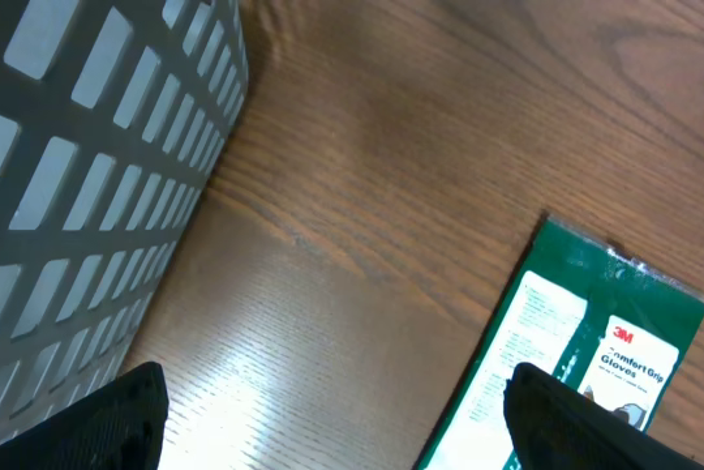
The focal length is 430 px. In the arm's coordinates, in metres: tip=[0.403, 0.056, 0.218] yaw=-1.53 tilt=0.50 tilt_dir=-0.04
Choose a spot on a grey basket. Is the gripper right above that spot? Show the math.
Grey basket: pixel (81, 92)
Going straight down, the gripper lands at: (322, 292)
Offset right in the image ≈ -0.065 m
Offset up in the image ≈ 0.071 m
Image right, in the arm's axes = (cos(yaw), sin(yaw)) = (cos(-1.53), sin(-1.53)) = (0.041, -0.999)
Image up, in the arm's axes = (-sin(yaw), cos(yaw)) = (0.999, 0.041)
Move = offset right × image right + offset up × image up = -0.065 × (0.041, -0.999) + 0.071 × (0.999, 0.041) = (0.068, 0.068) m
Target = tip + move = (0.403, 0.056) + (0.068, 0.068) = (0.471, 0.124) m
Distance to move = √(0.068² + 0.068²) = 0.096 m
Lined up (within 0.02 m)? 0.096 ≥ 0.02, so no
